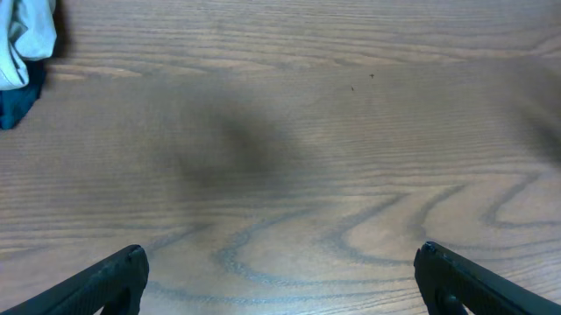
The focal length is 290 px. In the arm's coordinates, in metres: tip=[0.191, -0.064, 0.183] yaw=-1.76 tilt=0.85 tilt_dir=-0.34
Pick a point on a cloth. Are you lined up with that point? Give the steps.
Cloth: pixel (28, 34)
Going straight down, the gripper lands at: (248, 268)
Error right in the picture ≈ -0.228 m
Error up in the picture ≈ 0.212 m
Picture right, in the arm's axes = (cos(yaw), sin(yaw)) = (cos(-1.76), sin(-1.76)) = (-0.188, -0.982)
Picture up, in the arm's axes = (-sin(yaw), cos(yaw)) = (0.982, -0.188)
Move = error right * picture right + error up * picture up = -0.228 * (-0.188, -0.982) + 0.212 * (0.982, -0.188) = (0.251, 0.184) m
Target = tip + move = (0.191, -0.064) + (0.251, 0.184) = (0.442, 0.120) m
Distance to move = sqrt(0.251^2 + 0.184^2) = 0.311 m
Lined up (within 0.02 m)? 0.311 >= 0.02, so no
